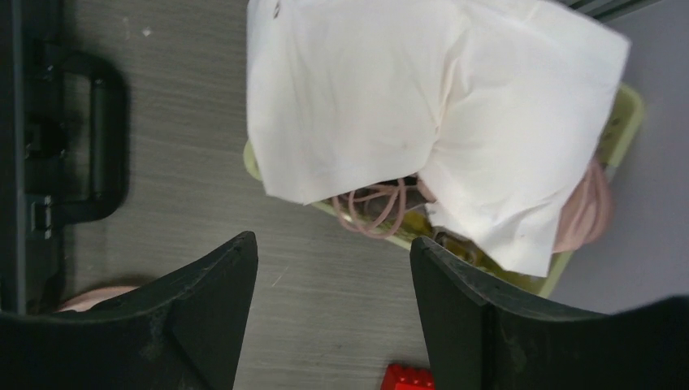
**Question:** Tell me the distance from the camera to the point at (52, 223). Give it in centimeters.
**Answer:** 27.4 cm

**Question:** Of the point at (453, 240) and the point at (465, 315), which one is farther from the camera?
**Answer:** the point at (453, 240)

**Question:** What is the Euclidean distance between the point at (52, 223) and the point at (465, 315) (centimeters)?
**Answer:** 31.8 cm

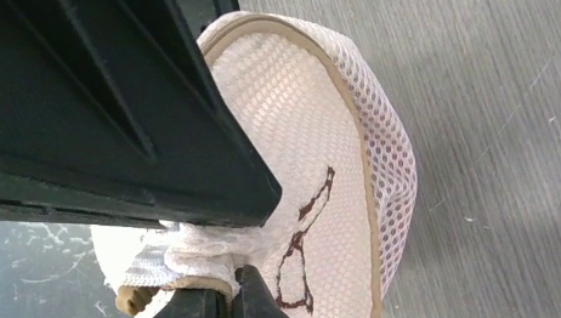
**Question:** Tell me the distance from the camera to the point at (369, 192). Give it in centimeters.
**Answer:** 17.0 cm

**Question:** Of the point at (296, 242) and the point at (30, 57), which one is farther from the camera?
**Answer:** the point at (296, 242)

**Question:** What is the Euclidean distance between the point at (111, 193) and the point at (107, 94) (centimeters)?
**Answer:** 1.9 cm

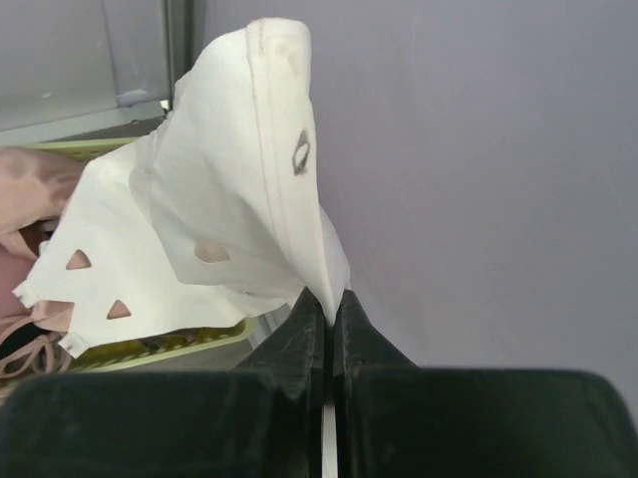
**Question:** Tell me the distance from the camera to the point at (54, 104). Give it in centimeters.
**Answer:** 46.6 cm

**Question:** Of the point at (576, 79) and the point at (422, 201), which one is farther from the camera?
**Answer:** the point at (422, 201)

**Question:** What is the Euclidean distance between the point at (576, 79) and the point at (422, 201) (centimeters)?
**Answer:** 8.0 cm

